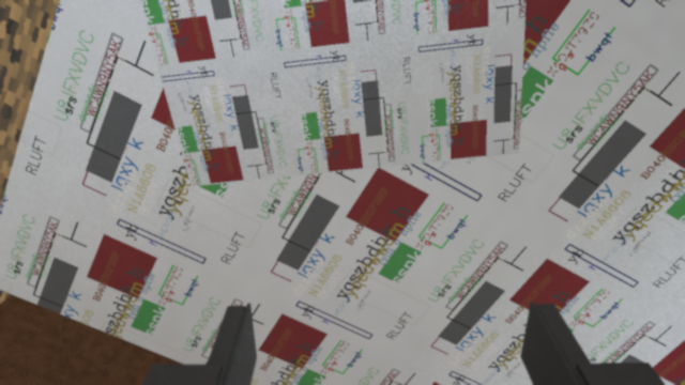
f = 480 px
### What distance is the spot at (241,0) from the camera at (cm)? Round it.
37 cm

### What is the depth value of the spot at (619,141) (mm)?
414 mm

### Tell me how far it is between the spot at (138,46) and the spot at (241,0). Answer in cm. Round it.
9 cm

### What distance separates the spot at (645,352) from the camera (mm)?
518 mm

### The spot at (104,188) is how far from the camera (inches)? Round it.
17 in

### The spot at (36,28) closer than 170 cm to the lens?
Yes

